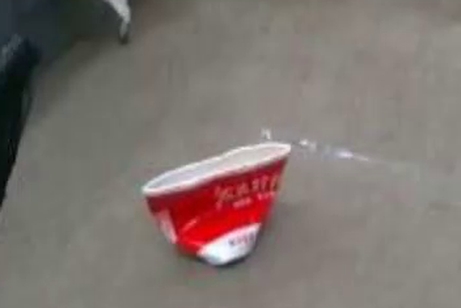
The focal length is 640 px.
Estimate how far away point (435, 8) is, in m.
1.063
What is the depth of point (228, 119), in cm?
88.2
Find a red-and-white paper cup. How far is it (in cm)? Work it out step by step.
Pixel: (208, 206)
Edges: (161, 230), (278, 190)
Apparent span = √((278 − 161)² + (230 − 190)²) = 124 px
Physical span ≈ 13.2 cm
Depth = focal length × physical span / apparent span = 640 × 13.2 / 124 = 68.1 cm
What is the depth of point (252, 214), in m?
0.699
